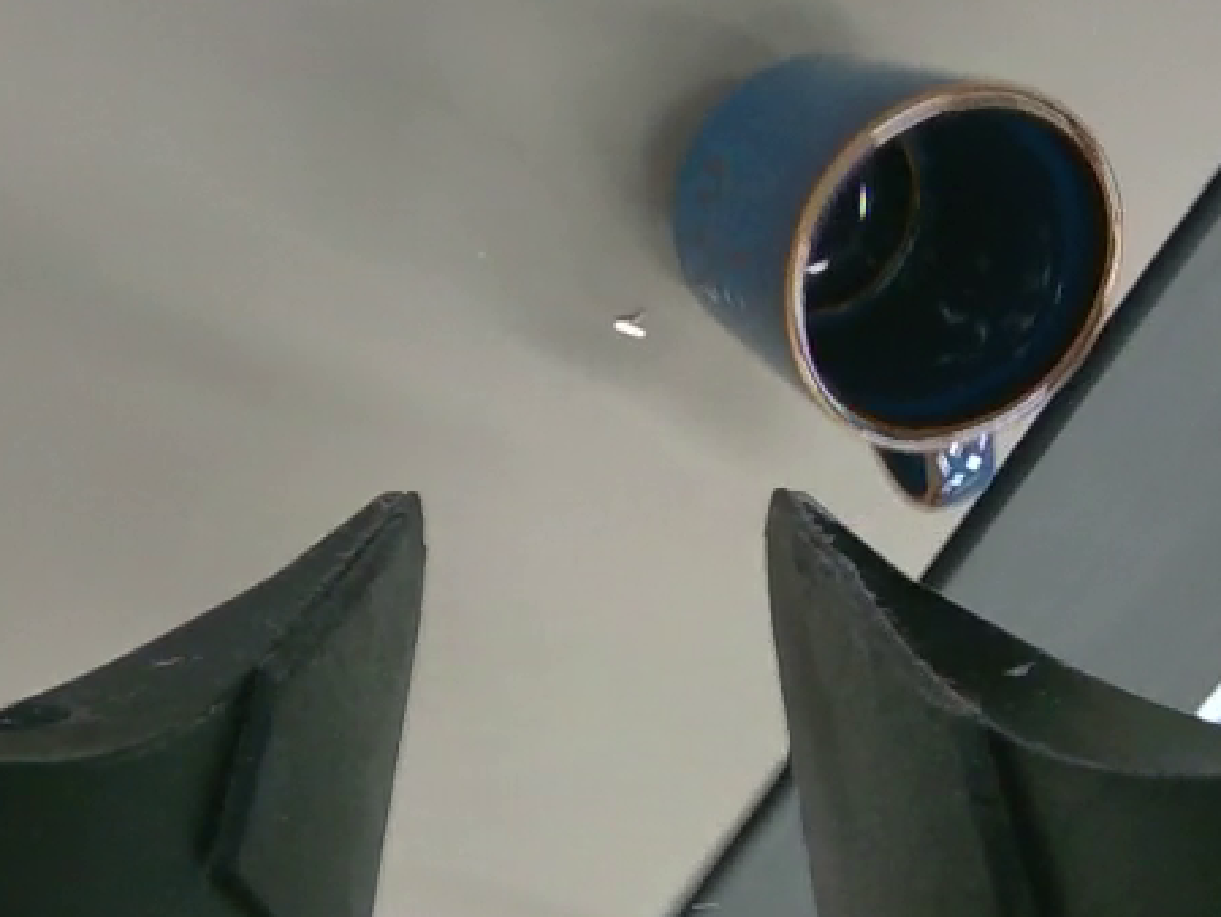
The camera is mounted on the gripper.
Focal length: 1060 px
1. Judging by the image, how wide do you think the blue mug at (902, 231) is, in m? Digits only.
0.061
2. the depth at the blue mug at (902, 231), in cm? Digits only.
24.2
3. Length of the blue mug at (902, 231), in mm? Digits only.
87
